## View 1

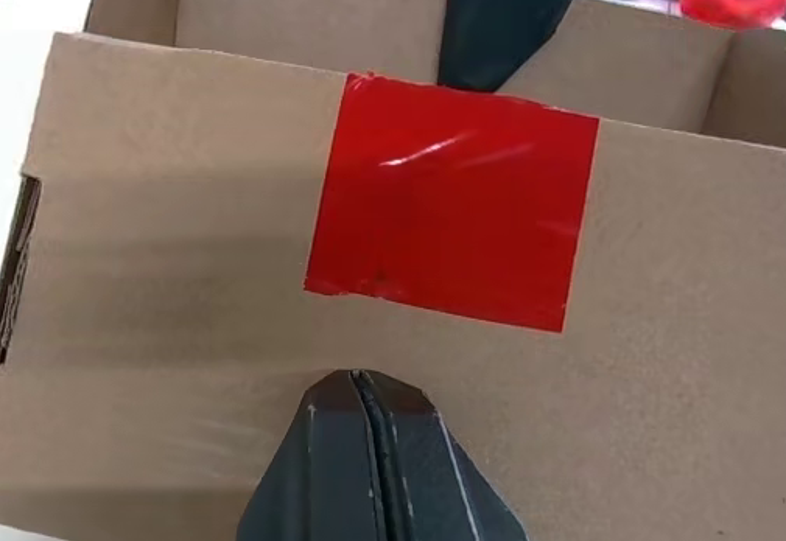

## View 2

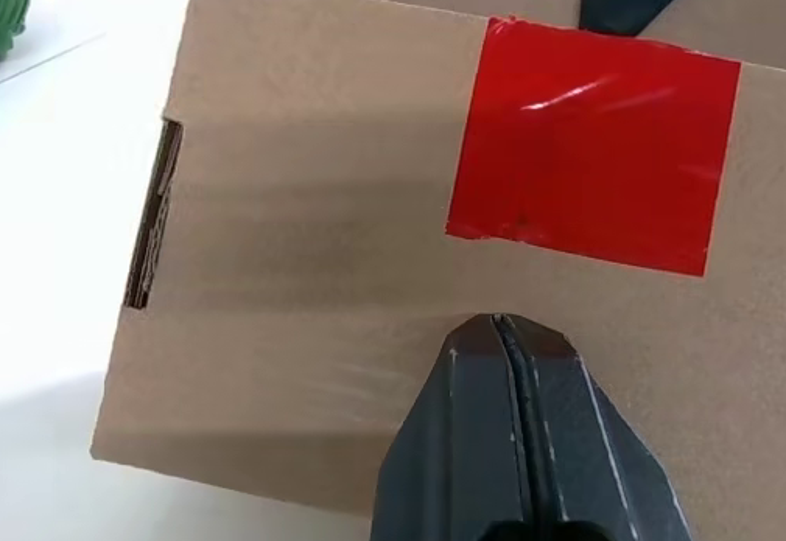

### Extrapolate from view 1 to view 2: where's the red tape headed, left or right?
right

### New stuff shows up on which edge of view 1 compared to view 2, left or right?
right

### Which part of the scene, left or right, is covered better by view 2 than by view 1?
left

